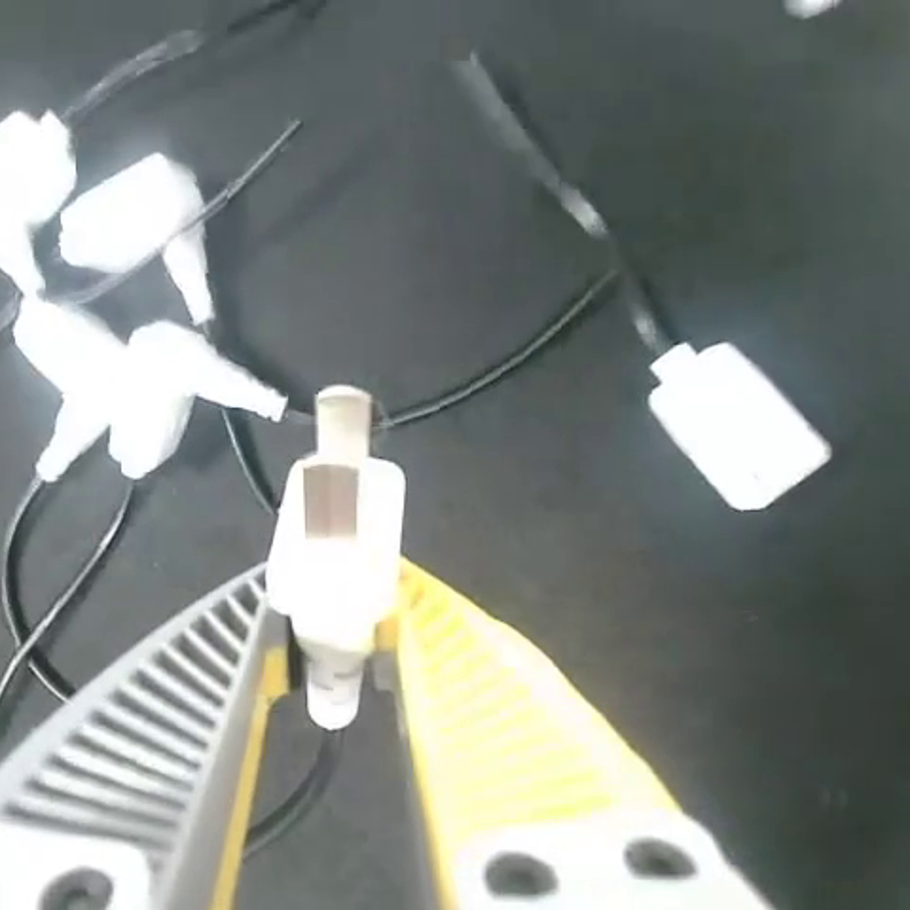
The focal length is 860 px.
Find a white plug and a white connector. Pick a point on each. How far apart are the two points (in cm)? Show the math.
White plug: pixel (723, 412), depth: about 27.4 cm
White connector: pixel (334, 550), depth: about 11.0 cm
Difference across the image: about 12.1 cm
Depth difference = 27.4 - 11.0 = 16.4 cm
Total distance = sqrt(difference across the image^2 + depth difference^2) = sqrt(12.1^2 + 16.4^2) = 20.4 cm
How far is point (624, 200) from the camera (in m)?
0.308
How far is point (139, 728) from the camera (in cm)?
9.0
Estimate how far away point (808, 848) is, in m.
0.277
